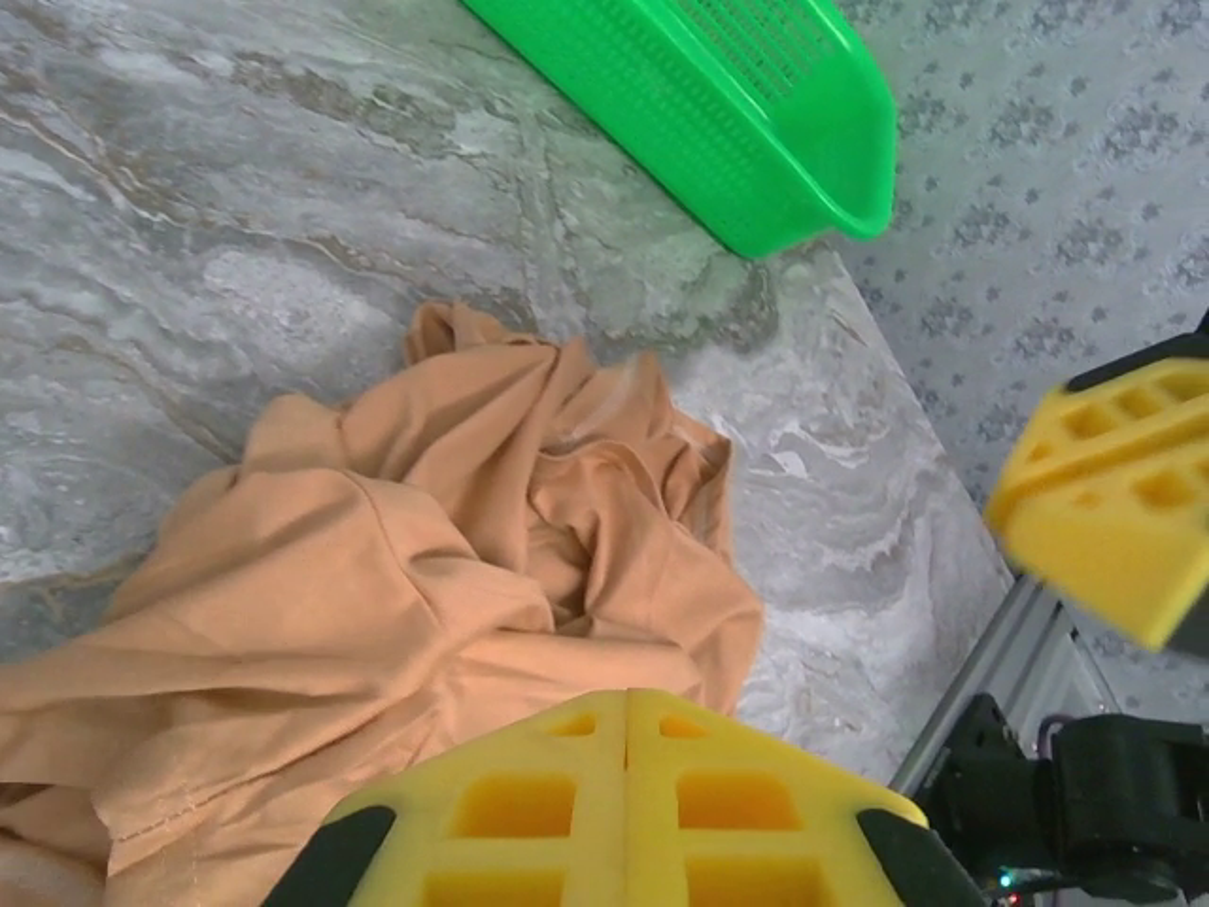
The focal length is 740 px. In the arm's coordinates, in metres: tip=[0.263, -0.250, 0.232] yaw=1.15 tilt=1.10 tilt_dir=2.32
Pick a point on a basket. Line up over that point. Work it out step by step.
Basket: pixel (749, 131)
Where the gripper would land: (309, 798)
Error right in the image ≈ 0.182 m
Error up in the image ≈ 0.379 m
Image right, in the arm's axes = (cos(yaw), sin(yaw)) = (cos(1.15), sin(1.15)) = (0.408, 0.913)
Image up, in the arm's axes = (-sin(yaw), cos(yaw)) = (-0.913, 0.408)
Move = error right · image right + error up · image up = 0.182 · (0.408, 0.913) + 0.379 · (-0.913, 0.408) = (-0.272, 0.321) m
Goal = tip + move = (0.263, -0.250) + (-0.272, 0.321) = (-0.009, 0.071) m
Length of the move = √((-0.272)² + 0.321²) = 0.421 m
Lined up before the move (within 0.02 m)? 0.421 ≥ 0.02, so no
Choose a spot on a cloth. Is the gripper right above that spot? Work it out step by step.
Cloth: pixel (463, 548)
Where the gripper would land: (309, 798)
Error right in the image ≈ 0.043 m
Error up in the image ≈ 0.084 m
Image right, in the arm's axes = (cos(yaw), sin(yaw)) = (cos(1.15), sin(1.15)) = (0.408, 0.913)
Image up, in the arm's axes = (-sin(yaw), cos(yaw)) = (-0.913, 0.408)
Move = error right · image right + error up · image up = 0.043 · (0.408, 0.913) + 0.084 · (-0.913, 0.408) = (-0.059, 0.074) m
Goal = tip + move = (0.263, -0.250) + (-0.059, 0.074) = (0.204, -0.176) m
Length of the move = √((-0.059)² + 0.074²) = 0.095 m
Lined up (within 0.02 m)? 0.095 ≥ 0.02, so no
